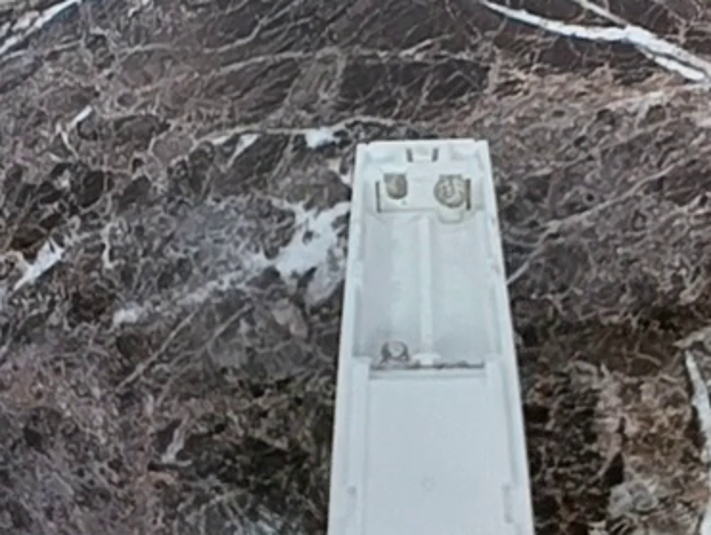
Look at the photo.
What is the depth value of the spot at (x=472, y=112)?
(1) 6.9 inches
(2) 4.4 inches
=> (1)
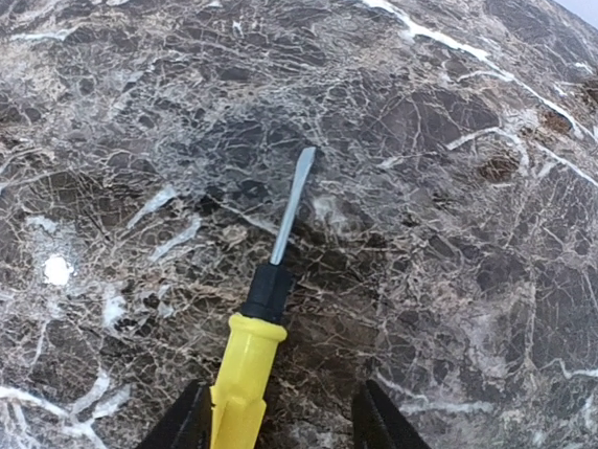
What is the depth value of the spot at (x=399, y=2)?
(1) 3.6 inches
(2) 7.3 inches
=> (2)
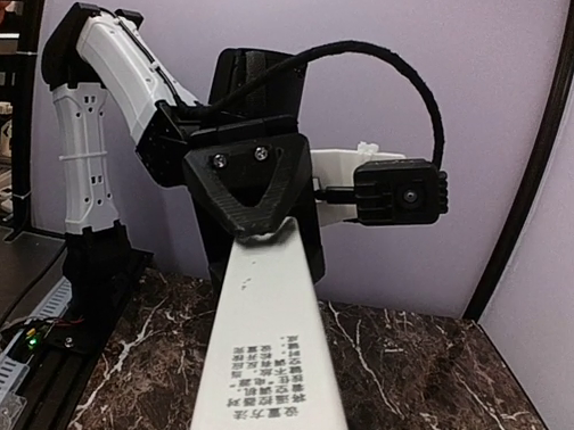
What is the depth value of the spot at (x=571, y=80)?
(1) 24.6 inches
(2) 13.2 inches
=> (1)
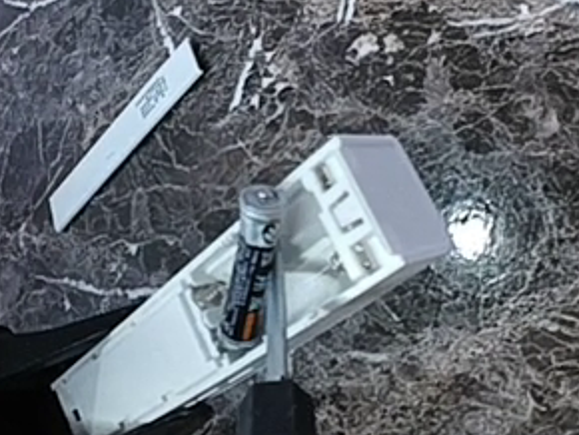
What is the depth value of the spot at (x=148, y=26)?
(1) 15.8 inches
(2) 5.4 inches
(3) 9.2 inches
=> (1)
